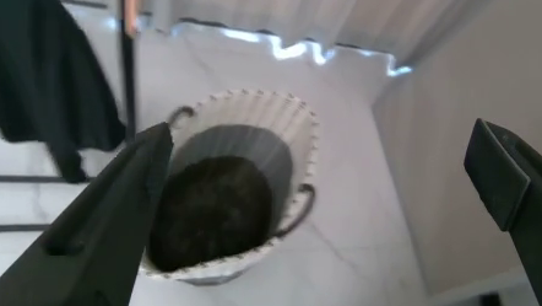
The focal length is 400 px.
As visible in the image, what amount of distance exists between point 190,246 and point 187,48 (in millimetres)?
760

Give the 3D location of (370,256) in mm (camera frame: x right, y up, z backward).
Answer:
(336, -345, -1326)

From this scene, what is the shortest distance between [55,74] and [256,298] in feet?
2.933

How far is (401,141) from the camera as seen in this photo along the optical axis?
147.6cm

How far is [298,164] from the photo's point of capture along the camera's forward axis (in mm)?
1012

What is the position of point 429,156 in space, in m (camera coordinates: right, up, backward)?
(0.545, -0.013, -1.341)

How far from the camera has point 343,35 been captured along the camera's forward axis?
5.562ft

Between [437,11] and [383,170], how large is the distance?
2.272 ft

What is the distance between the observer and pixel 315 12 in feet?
5.076

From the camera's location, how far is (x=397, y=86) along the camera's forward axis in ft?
4.965

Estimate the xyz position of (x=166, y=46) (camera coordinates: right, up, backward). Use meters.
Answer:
(-0.390, 0.399, -1.502)

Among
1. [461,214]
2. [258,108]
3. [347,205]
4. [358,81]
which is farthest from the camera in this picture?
[358,81]

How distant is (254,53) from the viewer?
1604mm

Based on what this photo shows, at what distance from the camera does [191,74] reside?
4.843ft

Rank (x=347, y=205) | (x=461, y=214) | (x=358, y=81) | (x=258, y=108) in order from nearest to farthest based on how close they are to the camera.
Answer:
(x=258, y=108) → (x=461, y=214) → (x=347, y=205) → (x=358, y=81)

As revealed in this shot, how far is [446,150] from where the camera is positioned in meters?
1.275

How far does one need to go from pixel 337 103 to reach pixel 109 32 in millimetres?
896

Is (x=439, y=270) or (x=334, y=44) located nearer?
(x=439, y=270)

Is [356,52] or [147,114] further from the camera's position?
[356,52]

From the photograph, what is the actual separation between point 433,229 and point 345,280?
0.346 metres

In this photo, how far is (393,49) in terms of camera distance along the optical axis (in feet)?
5.858

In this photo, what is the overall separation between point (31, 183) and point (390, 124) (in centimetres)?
122.2

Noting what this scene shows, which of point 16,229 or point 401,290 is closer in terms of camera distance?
point 16,229
